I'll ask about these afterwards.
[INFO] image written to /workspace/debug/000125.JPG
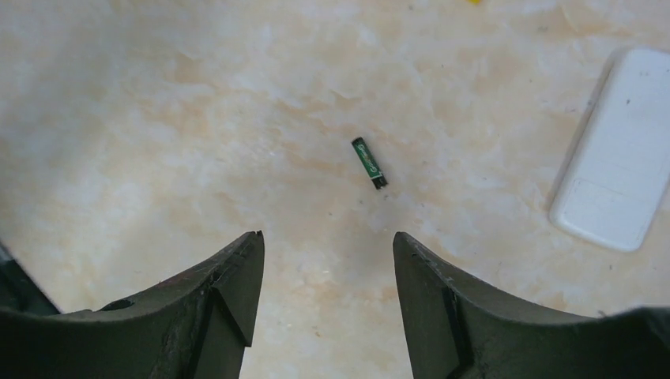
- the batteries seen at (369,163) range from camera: 0.26 m
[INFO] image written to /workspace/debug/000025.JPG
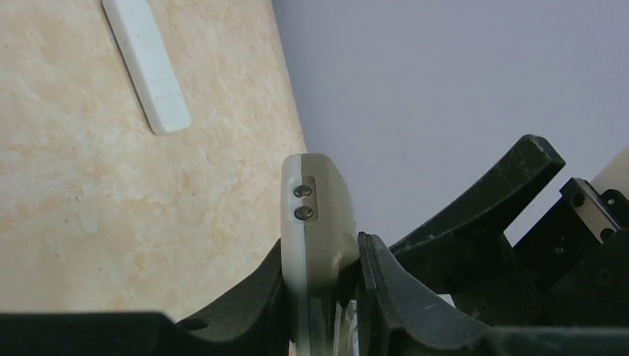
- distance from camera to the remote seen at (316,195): 0.12 m
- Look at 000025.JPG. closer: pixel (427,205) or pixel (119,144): Pixel (119,144)
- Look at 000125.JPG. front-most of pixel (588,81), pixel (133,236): Pixel (588,81)
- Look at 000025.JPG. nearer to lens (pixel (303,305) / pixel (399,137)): Pixel (303,305)
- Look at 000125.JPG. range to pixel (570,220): 0.23 m
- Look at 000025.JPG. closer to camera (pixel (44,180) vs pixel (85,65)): Pixel (44,180)
